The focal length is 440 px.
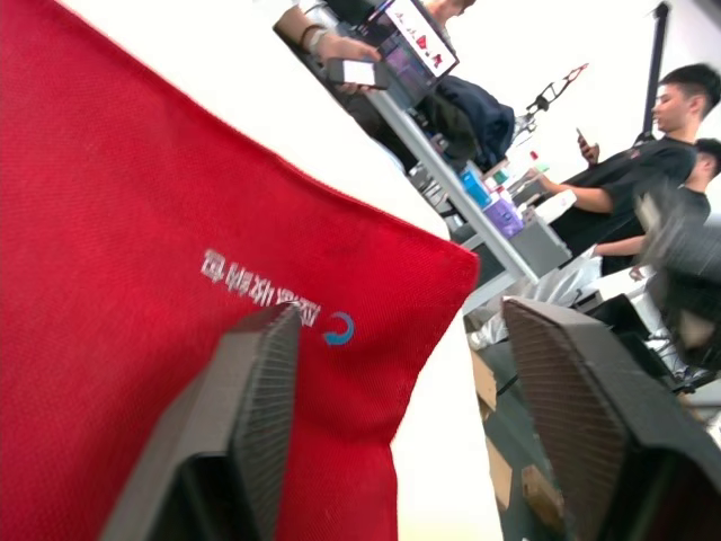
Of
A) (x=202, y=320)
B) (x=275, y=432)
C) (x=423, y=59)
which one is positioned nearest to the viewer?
(x=275, y=432)

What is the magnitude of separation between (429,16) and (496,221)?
20.37 inches

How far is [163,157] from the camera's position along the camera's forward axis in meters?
0.109

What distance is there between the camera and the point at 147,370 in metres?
0.086

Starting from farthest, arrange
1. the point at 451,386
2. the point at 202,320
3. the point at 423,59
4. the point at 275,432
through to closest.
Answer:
the point at 423,59 → the point at 451,386 → the point at 202,320 → the point at 275,432

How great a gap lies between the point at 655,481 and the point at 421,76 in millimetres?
1119

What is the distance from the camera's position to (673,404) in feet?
0.207

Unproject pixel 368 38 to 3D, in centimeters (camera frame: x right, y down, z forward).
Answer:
(1.8, -55.7, 105.3)

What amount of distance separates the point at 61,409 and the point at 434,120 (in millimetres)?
1084

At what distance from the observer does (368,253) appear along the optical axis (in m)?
0.120

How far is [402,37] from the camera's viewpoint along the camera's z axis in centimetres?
105.3

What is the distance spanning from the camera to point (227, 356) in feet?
0.238

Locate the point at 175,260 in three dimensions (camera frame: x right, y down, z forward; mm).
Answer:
(-43, -2, 101)

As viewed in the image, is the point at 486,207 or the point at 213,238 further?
the point at 486,207

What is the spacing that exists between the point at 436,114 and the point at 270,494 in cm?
109.0

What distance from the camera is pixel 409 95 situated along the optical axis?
1.059 m

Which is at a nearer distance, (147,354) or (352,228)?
(147,354)

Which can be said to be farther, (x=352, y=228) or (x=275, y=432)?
(x=352, y=228)

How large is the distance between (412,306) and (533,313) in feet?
0.112

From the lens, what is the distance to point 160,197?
105 mm

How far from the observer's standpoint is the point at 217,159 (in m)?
0.115

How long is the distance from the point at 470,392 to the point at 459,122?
86.6cm

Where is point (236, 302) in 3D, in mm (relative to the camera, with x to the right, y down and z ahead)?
(-30, 8, 106)
